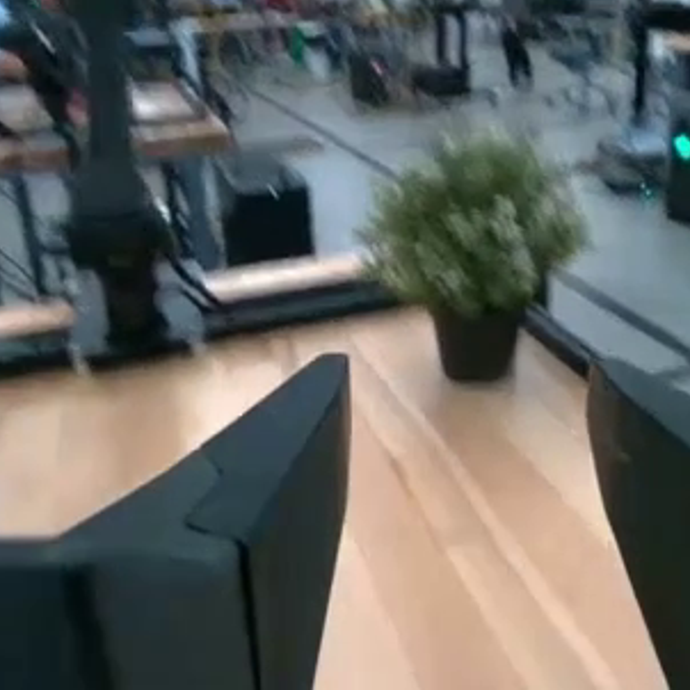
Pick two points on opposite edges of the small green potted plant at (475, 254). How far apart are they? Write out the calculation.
Real size ≈ 16.2 cm
Edges: (416, 302), (568, 182)
Size in the image = √((568 - 416)² + (302 - 182)²) = 194 px
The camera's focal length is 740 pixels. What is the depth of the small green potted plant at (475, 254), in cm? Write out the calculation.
Depth = focal length · real size / size in the image = 740 · 16.2 / 194 = 61.8 cm
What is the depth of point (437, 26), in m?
5.374
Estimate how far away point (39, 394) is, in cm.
66.6
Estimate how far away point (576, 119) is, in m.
5.275
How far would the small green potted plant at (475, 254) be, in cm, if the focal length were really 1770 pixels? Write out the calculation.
Depth = focal length · real size / size in the image = 1770 · 16.2 / 194 = 147.8 cm
